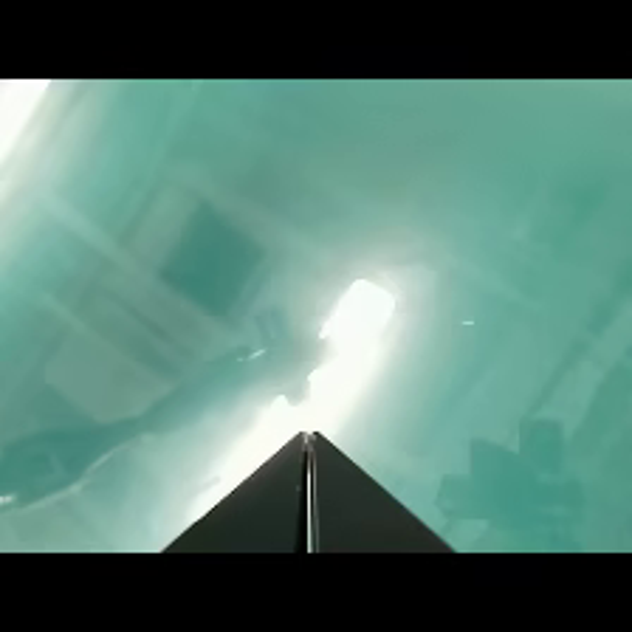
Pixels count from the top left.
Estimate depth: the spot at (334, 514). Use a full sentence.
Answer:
In this image, the depth of the spot at (334, 514) is roughly 11.9 centimeters.
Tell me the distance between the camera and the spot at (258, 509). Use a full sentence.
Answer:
From where the picture was taken, the spot at (258, 509) is about 12.0 centimeters away.
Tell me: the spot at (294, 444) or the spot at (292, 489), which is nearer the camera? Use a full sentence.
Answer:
Looking at the spot at (294, 444) and the spot at (292, 489), the camera sits closer to the spot at (292, 489).
